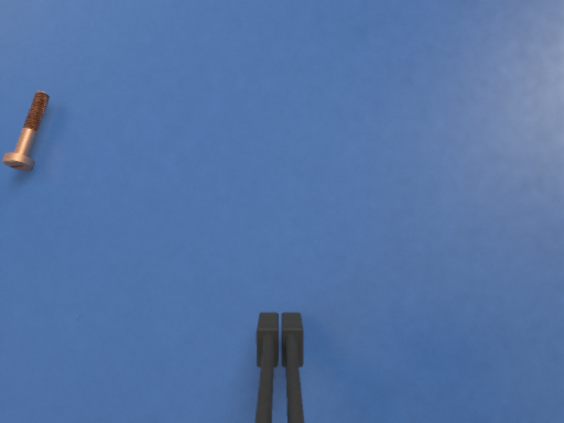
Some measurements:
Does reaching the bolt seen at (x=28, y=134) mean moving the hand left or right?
I'd say left.
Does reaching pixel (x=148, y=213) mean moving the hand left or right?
I'd say left.
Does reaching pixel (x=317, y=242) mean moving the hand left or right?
I'd say right.
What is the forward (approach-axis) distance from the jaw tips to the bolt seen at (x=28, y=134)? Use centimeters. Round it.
Around 10 cm forward.
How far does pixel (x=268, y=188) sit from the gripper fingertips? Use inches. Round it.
Looks like 2 in.
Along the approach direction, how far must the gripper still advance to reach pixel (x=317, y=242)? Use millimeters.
That'd be 15 mm.
